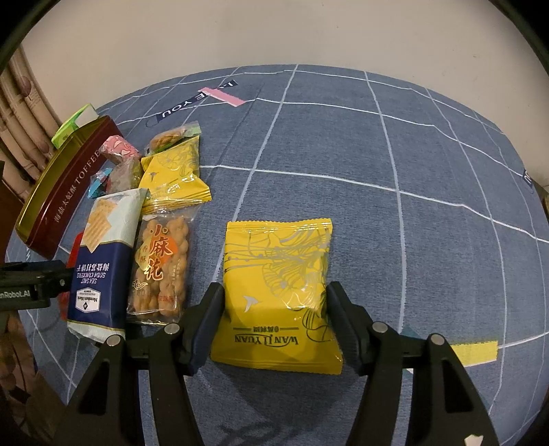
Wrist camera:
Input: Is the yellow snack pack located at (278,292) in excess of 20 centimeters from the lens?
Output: no
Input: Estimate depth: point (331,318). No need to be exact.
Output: about 10 centimeters
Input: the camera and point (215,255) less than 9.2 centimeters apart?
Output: no
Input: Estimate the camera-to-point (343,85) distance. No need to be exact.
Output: about 25 centimeters
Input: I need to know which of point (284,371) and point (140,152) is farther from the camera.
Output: point (140,152)
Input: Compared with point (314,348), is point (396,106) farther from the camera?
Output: yes
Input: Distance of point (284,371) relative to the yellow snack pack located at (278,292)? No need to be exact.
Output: about 4 centimeters
